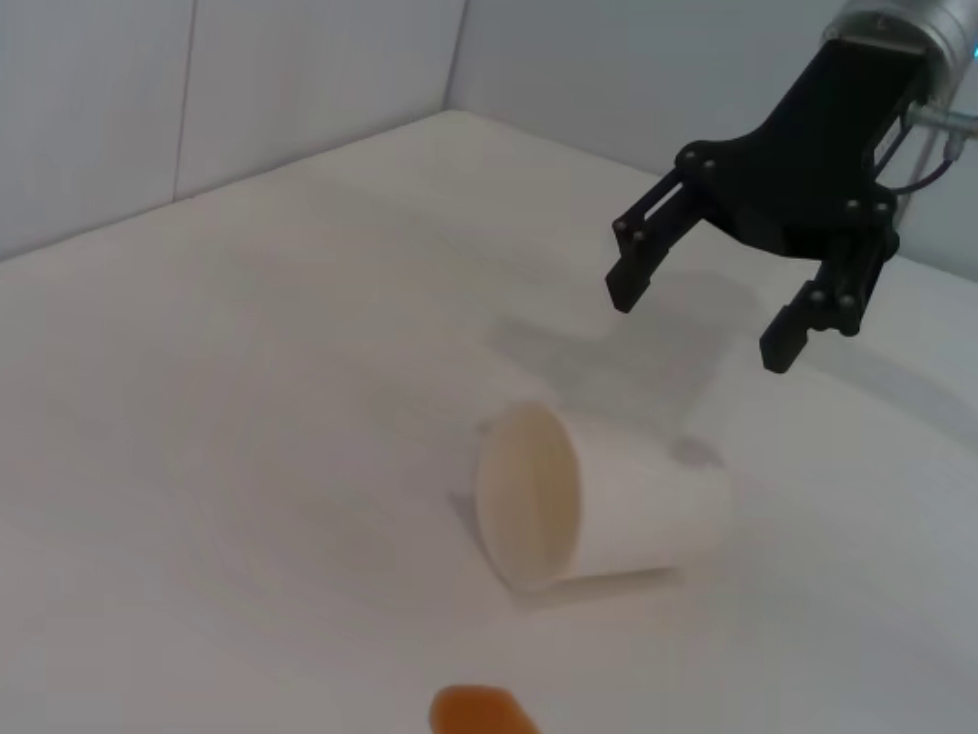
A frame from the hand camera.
[request] Guess how far the paper cup is from the lens. In centimeters, please. Roughly is fine. Reply in plain English.
[reply] Depth: 42cm.
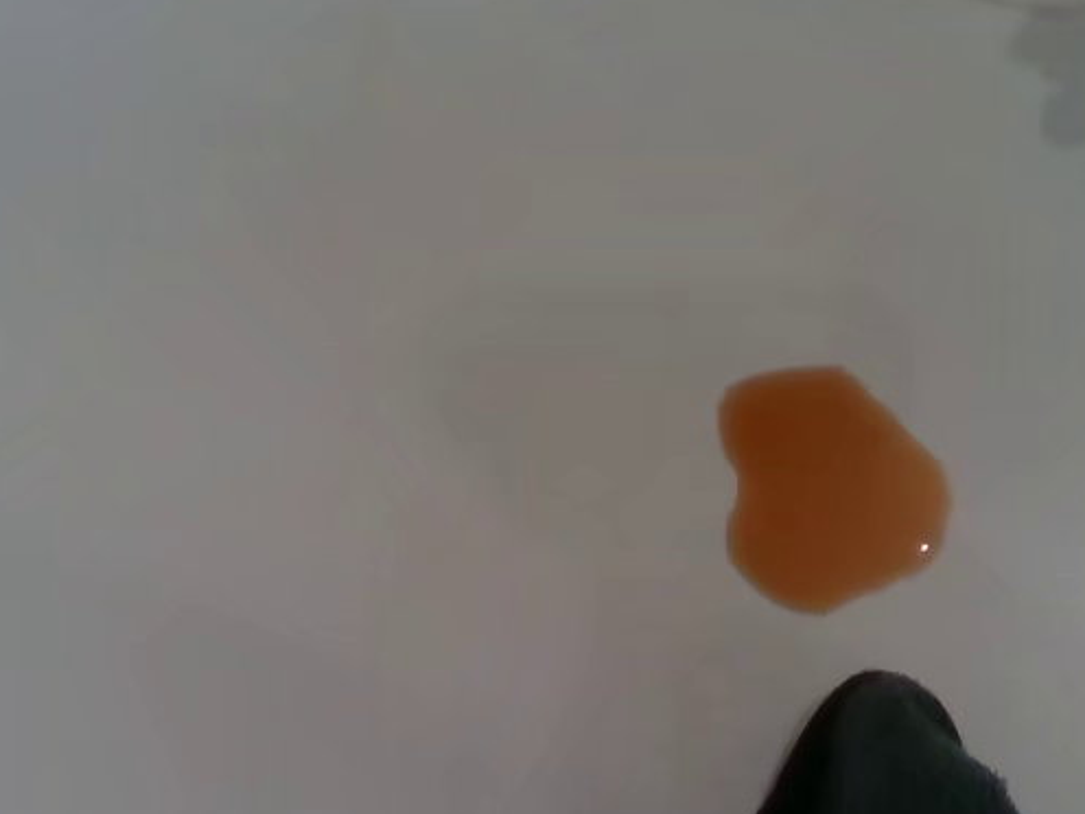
[request] Guess how far the stain located at x=841, y=515 is from the lens. In centimeters, please. Roughly is fine. Reply in plain English.
[reply] Depth: 26cm.
